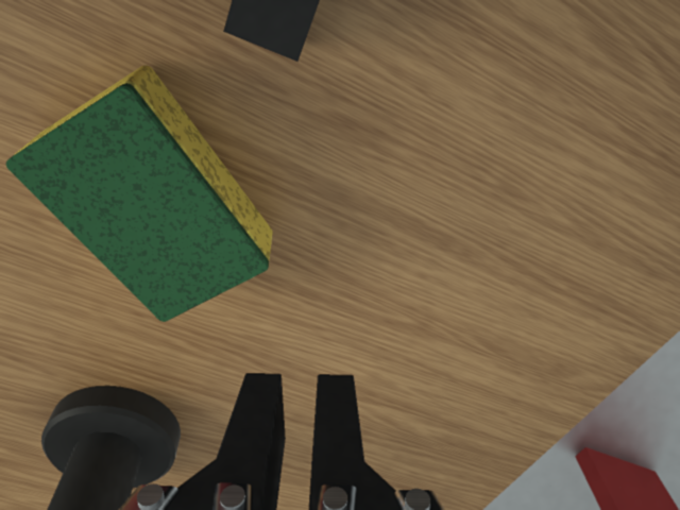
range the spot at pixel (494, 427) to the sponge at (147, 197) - 306 millimetres.
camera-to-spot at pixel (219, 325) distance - 338 millimetres.
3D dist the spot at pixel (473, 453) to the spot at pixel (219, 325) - 230 millimetres.
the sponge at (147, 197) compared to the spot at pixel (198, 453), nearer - The sponge at (147, 197).
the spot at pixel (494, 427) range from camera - 406 millimetres.
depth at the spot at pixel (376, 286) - 327 millimetres.
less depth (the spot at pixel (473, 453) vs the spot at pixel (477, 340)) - The spot at pixel (477, 340).
